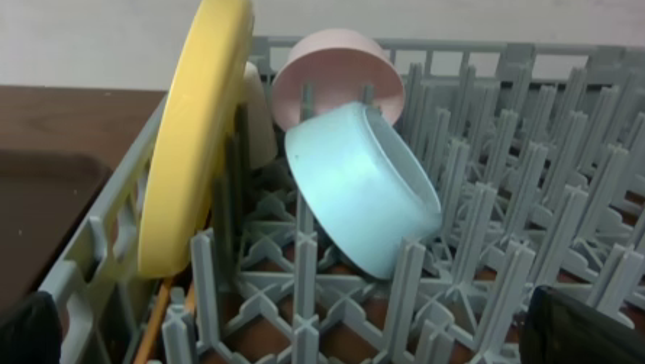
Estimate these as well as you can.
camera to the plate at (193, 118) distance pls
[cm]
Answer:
~20.2 cm.
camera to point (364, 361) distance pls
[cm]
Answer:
~26.7 cm.
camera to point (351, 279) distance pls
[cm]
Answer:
~32.3 cm.
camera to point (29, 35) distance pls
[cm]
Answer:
~56.2 cm.
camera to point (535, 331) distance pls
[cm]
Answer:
~9.6 cm.
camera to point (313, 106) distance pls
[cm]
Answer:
~42.9 cm.
